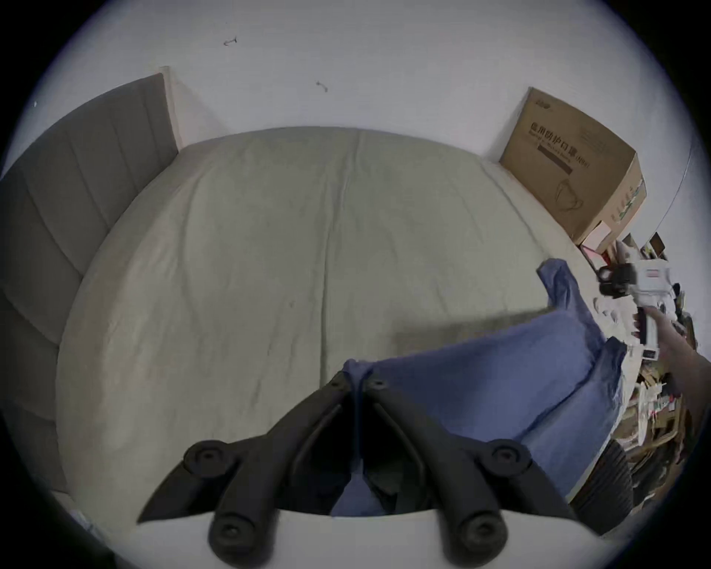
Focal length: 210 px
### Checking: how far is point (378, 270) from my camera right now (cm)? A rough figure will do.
27 centimetres

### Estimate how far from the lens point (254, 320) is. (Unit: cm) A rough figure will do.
21 centimetres

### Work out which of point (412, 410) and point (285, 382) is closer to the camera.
Point (412, 410)

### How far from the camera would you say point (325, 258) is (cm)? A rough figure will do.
27 centimetres

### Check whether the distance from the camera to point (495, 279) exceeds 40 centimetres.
No

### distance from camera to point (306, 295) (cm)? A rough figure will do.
24 centimetres

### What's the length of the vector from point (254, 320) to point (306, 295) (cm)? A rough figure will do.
7 centimetres

